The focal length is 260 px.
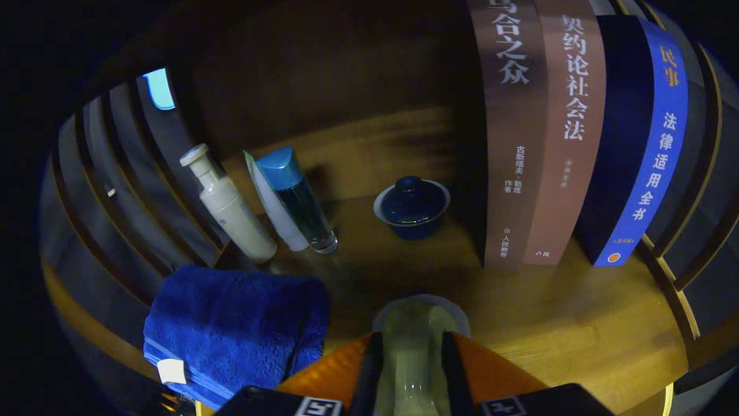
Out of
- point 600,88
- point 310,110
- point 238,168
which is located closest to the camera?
point 600,88

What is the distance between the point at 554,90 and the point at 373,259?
0.23m

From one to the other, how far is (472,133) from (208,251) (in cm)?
38.5

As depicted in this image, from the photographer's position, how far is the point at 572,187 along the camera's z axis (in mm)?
133

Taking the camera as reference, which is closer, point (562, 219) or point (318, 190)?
point (562, 219)

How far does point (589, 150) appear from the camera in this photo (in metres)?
0.11

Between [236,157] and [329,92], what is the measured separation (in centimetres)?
18.0

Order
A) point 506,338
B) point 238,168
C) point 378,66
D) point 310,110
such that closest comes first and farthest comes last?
point 506,338 < point 378,66 < point 310,110 < point 238,168

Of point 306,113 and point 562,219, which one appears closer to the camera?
point 562,219

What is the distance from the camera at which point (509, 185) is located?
146 millimetres

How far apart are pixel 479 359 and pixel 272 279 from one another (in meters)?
0.17

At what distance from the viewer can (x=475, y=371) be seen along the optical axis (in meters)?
0.08

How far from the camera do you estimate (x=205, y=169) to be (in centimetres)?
23.2

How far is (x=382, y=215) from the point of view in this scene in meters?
0.24

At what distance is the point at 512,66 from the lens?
3.89 inches

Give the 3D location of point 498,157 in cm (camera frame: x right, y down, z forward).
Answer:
(7.5, -3.6, 13.7)

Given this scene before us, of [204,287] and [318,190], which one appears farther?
[318,190]

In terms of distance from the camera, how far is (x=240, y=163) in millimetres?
351

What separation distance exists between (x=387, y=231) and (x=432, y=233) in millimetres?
55

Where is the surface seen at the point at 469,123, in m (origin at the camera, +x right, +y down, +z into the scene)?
(0.110, -0.116, 0.267)

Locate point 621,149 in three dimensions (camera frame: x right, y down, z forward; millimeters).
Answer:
(170, -57, 109)

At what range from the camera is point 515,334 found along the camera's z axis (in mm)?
148

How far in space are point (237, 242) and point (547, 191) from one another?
1.035ft
